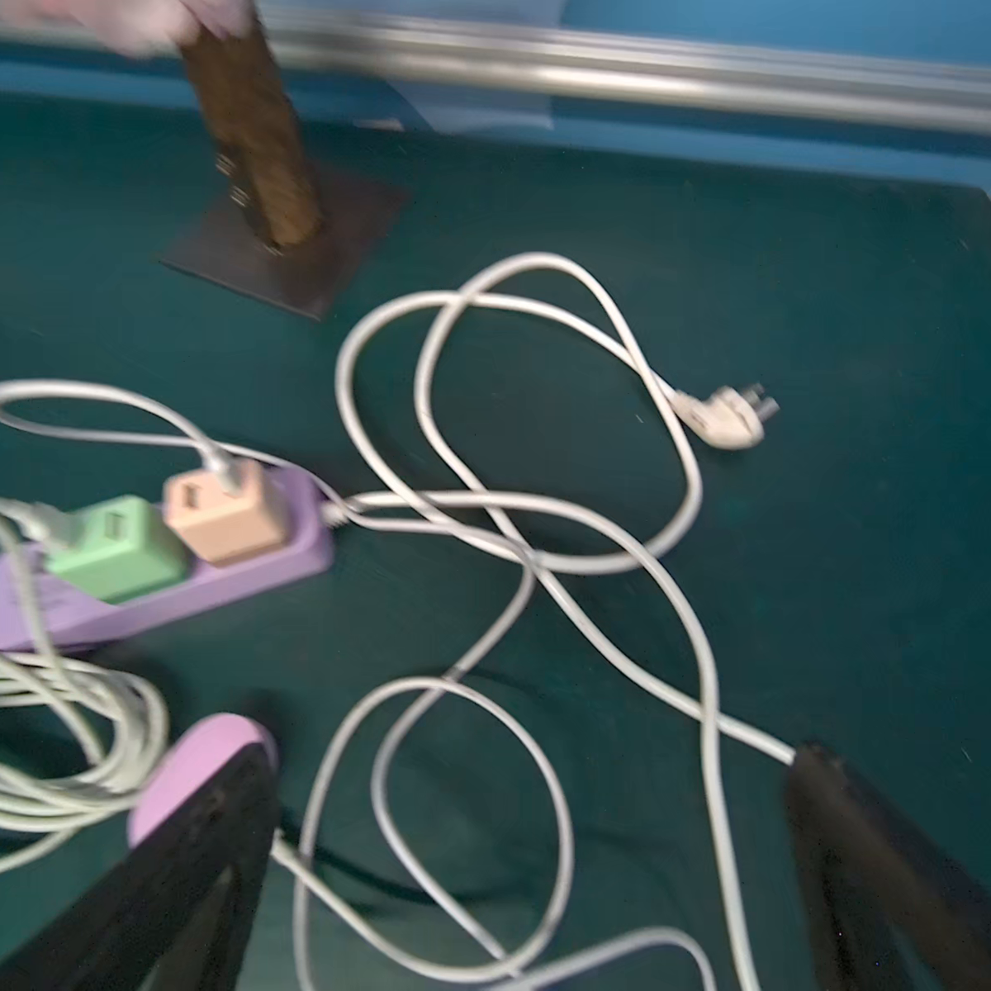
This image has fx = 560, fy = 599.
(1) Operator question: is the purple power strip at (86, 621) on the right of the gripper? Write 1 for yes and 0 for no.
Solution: 0
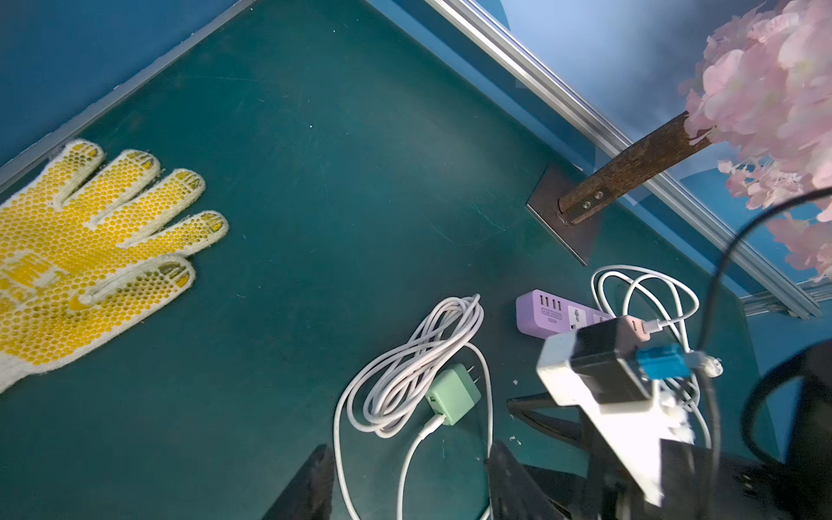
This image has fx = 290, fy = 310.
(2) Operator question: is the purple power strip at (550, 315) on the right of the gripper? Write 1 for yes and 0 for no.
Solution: 1
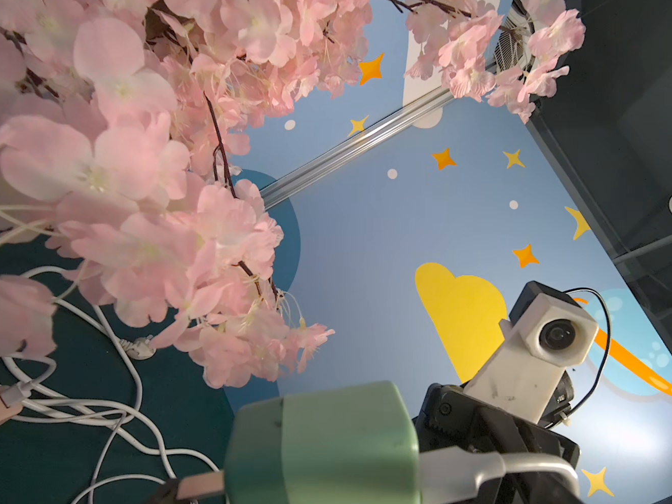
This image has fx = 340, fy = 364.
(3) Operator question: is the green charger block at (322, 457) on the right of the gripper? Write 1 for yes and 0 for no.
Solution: 0
